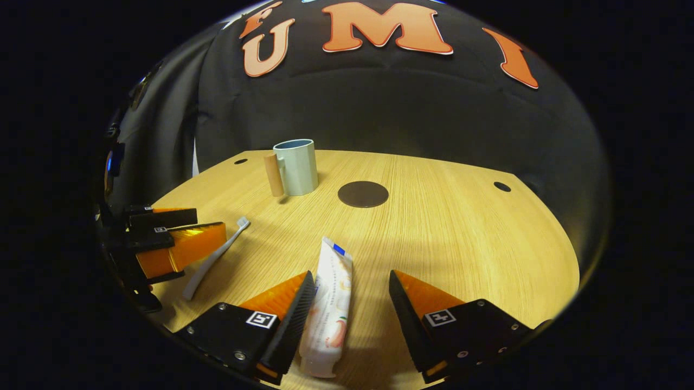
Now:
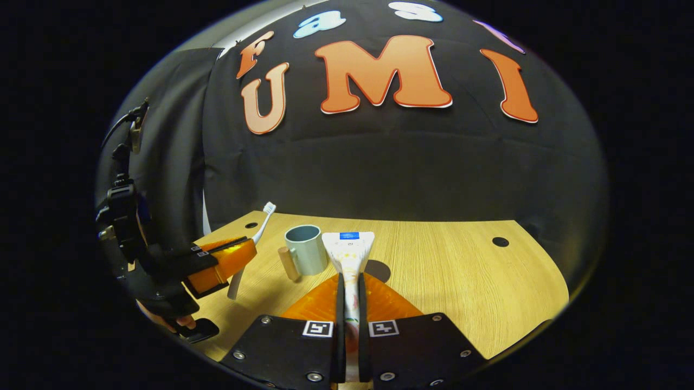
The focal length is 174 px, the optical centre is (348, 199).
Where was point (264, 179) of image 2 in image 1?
[258, 117]
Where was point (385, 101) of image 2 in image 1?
[387, 44]
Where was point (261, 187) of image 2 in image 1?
[254, 125]
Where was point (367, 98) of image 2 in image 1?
[369, 40]
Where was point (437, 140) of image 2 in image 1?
[437, 78]
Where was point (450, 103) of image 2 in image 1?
[451, 52]
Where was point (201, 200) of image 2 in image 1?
[192, 146]
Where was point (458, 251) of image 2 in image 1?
[459, 184]
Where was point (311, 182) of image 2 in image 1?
[306, 116]
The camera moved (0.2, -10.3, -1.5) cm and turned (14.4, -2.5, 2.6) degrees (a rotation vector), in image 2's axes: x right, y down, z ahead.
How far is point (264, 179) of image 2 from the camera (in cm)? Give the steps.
Same point in image 1: (258, 117)
Lens distortion: too large to triangulate
Depth ≈ 64.2 cm
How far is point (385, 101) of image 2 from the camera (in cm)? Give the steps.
Same point in image 1: (387, 44)
Lens distortion: too large to triangulate
Depth ≈ 36.8 cm
